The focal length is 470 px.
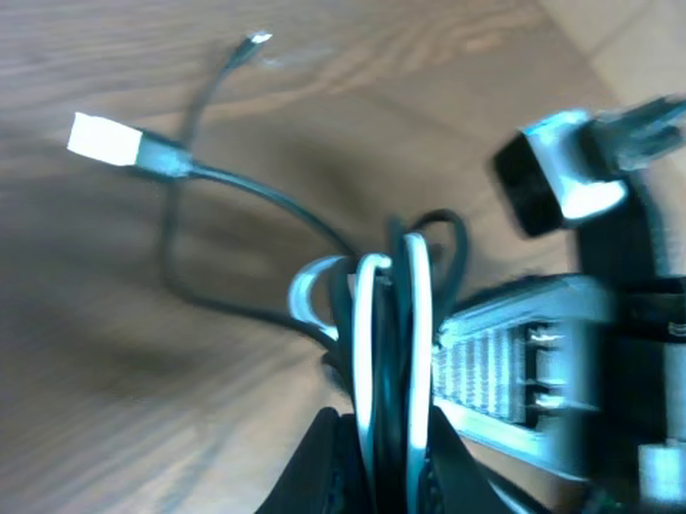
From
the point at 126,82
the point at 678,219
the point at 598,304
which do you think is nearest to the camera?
the point at 598,304

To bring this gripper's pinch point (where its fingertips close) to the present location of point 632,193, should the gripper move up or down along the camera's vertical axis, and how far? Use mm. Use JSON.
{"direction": "up", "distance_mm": 56}

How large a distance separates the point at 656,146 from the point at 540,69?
20.36 inches

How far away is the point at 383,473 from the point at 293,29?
432 millimetres

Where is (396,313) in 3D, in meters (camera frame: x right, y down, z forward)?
(0.011, 0.011, 0.089)

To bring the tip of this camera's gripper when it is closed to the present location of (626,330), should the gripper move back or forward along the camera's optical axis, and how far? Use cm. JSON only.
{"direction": "forward", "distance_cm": 4.4}

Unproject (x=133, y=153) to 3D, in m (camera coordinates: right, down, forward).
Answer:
(-0.136, -0.068, 0.315)

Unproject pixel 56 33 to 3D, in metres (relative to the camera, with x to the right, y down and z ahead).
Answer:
(-0.193, -0.151, 0.327)

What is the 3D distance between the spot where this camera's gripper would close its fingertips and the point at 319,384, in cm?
21.3

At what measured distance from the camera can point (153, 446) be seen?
252 mm

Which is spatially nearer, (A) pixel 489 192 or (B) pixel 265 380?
(B) pixel 265 380

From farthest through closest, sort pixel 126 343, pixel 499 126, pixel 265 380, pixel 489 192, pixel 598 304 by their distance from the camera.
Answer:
1. pixel 499 126
2. pixel 489 192
3. pixel 265 380
4. pixel 126 343
5. pixel 598 304

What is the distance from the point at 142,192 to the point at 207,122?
0.077m

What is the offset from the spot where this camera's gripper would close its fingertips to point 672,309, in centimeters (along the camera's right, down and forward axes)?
(8.8, -1.9, 3.0)

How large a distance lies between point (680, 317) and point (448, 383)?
0.071 metres

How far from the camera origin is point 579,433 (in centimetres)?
13.8

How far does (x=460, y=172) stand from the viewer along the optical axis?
1.459ft

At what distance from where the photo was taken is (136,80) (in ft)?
1.110

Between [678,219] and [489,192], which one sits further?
[678,219]

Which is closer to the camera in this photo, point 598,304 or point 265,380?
point 598,304

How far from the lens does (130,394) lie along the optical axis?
0.258 m

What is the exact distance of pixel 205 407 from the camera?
27.0 centimetres

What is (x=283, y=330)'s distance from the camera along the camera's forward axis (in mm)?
307

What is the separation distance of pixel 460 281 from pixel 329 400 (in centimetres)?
15.6

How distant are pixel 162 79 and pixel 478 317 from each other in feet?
0.996

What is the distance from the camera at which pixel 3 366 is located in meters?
0.242

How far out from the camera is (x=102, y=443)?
24.4 cm
